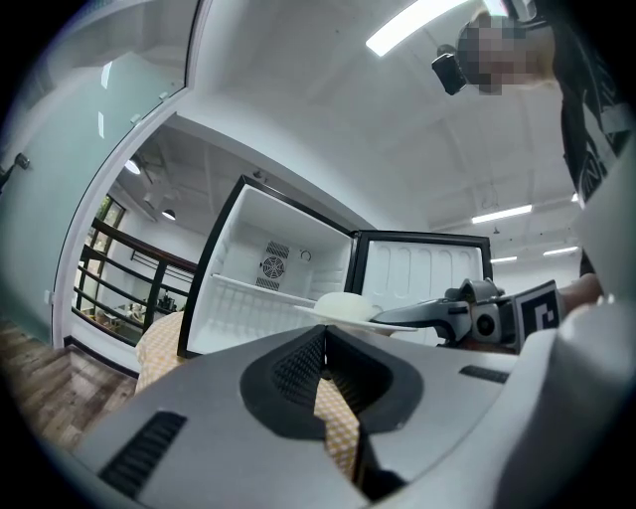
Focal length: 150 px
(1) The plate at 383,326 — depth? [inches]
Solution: ~5.2 in
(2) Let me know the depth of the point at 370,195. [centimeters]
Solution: ~221.4 cm
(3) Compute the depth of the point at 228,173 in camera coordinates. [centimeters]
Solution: ~260.6 cm
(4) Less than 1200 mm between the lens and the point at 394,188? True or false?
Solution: false
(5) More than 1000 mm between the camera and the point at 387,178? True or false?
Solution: true
